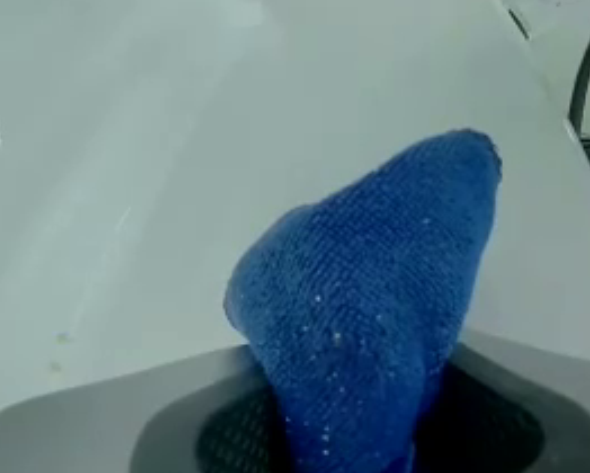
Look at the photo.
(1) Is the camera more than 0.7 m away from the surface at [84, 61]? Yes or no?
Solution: no
